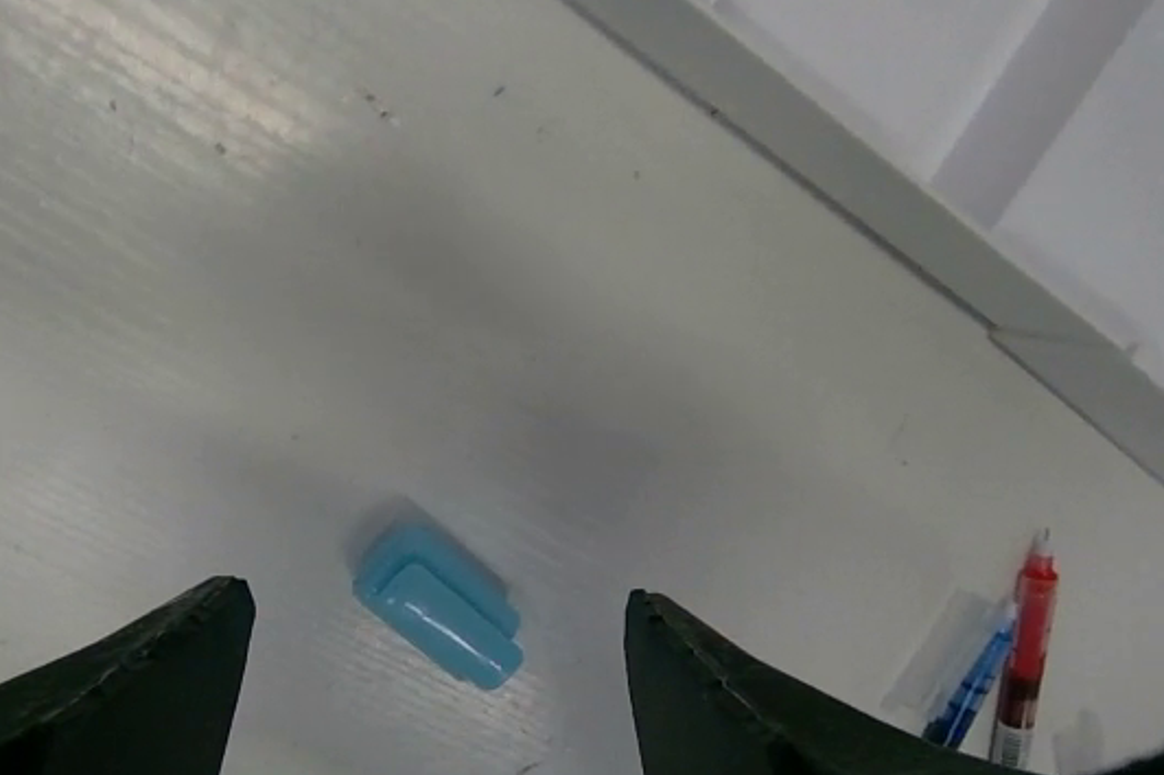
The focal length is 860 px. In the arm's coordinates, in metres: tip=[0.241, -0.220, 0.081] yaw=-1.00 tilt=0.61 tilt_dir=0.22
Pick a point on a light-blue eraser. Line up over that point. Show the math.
Light-blue eraser: at (418, 583)
Where the gripper would land: (379, 494)
Error right in the picture ~ 0.007 m
Error up in the picture ~ -0.019 m
Picture right, in the arm's axes = (cos(yaw), sin(yaw)) = (cos(-1.00), sin(-1.00)) = (0.540, -0.841)
Picture up, in the arm's axes = (-sin(yaw), cos(yaw)) = (0.841, 0.540)
Move = error right * picture right + error up * picture up = 0.007 * (0.540, -0.841) + (-0.019) * (0.841, 0.540) = (-0.012, -0.016) m
Goal = tip + move = (0.241, -0.220) + (-0.012, -0.016) = (0.229, -0.236) m
Length of the move = sqrt((-0.012)**2 + (-0.016)**2) = 0.02000 m
Lined up before the move (within 0.02 m)? 0.02000 >= 0.02, so no
